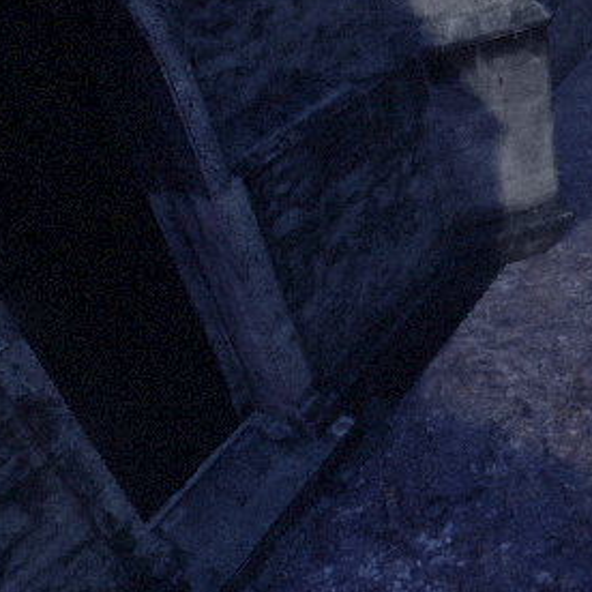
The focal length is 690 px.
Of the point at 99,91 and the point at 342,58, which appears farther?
the point at 342,58

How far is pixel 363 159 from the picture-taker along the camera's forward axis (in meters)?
5.26

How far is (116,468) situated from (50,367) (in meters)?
0.97

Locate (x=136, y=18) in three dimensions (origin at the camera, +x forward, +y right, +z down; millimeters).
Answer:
(3644, -821, -1482)

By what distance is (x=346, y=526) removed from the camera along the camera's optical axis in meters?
5.07

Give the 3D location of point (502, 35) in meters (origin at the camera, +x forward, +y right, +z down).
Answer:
(5.41, 1.76, -2.22)

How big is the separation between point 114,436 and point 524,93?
4319mm

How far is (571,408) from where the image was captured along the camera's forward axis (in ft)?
17.0

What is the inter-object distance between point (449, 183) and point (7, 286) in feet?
12.5

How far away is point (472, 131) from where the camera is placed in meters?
5.98

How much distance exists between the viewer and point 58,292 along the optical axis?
14.4 feet

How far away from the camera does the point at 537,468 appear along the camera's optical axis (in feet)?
16.1

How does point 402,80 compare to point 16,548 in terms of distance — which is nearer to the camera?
point 16,548

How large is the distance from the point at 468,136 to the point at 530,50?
3.06 ft

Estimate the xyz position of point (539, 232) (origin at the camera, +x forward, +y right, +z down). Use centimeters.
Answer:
(655, 245, -65)

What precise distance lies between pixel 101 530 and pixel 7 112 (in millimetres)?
2407

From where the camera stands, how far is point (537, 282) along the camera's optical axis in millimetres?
6404

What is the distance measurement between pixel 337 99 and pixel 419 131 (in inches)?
41.6

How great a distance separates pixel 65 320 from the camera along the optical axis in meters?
4.47

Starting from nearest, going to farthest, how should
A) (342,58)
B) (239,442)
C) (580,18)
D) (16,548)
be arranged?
(16,548), (342,58), (239,442), (580,18)

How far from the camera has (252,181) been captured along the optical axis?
14.7ft

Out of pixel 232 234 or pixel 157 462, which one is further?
pixel 157 462

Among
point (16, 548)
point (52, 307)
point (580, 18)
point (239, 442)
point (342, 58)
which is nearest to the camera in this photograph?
point (16, 548)
